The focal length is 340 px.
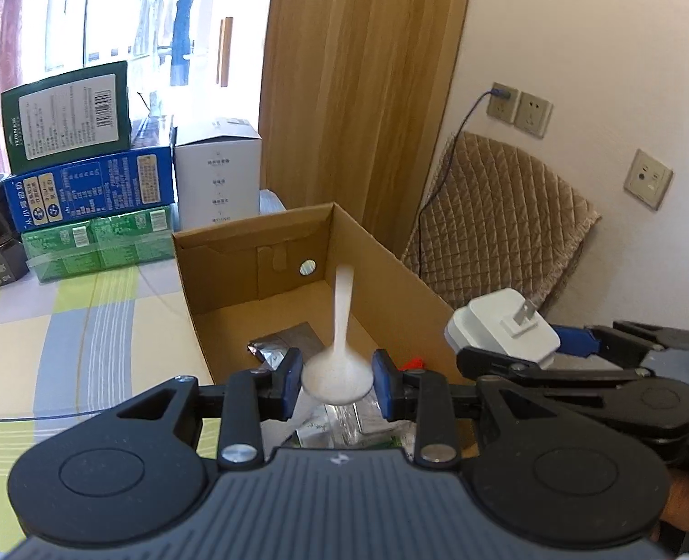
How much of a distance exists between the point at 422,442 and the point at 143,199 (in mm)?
483

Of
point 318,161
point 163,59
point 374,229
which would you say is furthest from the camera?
point 163,59

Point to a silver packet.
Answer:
(284,345)

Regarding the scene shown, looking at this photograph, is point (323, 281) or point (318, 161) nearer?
point (323, 281)

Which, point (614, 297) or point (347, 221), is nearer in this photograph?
point (347, 221)

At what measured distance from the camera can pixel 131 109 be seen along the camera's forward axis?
34.6cm

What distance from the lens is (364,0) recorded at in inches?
20.46

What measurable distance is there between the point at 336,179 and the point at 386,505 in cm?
79.0

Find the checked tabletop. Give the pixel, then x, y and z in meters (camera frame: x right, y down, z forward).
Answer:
(87, 329), at (-0.344, 0.068, 0.355)

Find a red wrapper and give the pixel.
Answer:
[414,362]

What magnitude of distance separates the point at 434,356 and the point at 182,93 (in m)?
1.895

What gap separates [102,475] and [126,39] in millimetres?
1992

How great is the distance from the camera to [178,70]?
1427mm

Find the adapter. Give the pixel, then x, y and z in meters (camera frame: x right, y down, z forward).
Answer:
[504,328], at (0.091, 0.028, 0.178)

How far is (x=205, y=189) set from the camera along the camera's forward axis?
1.524 ft

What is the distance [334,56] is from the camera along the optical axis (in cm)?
58.4

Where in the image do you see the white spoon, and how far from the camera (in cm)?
(338, 375), 14.5 cm

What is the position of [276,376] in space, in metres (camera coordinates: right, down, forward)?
(-0.023, 0.033, 0.111)

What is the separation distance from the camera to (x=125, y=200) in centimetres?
39.8

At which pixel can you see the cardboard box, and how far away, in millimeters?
[382, 274], 377 millimeters

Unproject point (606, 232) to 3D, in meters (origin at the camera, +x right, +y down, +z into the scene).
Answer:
(0.507, -0.089, 0.507)

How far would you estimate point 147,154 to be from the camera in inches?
14.80

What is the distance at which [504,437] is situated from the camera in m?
0.062
